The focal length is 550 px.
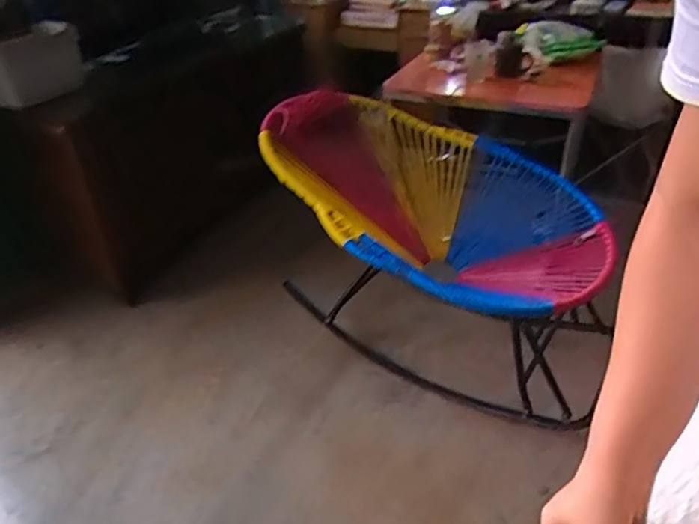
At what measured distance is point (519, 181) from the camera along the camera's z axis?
1.652 metres

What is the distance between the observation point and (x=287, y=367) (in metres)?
1.677

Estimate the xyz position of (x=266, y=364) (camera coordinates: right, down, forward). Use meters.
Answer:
(-0.255, 0.317, 1.695)

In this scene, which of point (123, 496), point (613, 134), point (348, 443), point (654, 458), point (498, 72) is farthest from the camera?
point (613, 134)

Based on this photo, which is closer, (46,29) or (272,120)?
(272,120)

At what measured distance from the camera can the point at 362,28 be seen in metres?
2.558

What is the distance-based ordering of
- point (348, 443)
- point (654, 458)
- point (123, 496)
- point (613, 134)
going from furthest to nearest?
point (613, 134) → point (348, 443) → point (123, 496) → point (654, 458)

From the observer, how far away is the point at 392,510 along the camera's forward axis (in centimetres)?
128.8

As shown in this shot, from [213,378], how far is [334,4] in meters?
1.847

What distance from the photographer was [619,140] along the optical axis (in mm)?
2194

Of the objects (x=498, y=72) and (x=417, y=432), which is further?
(x=498, y=72)

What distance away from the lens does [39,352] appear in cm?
180.9

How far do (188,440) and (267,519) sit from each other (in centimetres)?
30.8

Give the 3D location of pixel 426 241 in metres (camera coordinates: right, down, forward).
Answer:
(0.248, -0.066, 1.762)

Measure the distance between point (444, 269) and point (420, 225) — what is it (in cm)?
22.5

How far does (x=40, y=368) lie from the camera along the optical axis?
1706 millimetres

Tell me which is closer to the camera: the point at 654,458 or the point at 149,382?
the point at 654,458

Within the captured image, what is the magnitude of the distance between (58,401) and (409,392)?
0.992 m

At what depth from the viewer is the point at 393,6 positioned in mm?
2711

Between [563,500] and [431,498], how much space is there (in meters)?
0.916

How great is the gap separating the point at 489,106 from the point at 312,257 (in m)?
0.830

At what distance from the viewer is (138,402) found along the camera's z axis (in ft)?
5.113

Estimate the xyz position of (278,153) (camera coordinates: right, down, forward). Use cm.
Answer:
(-18.4, -28.0, 141.4)
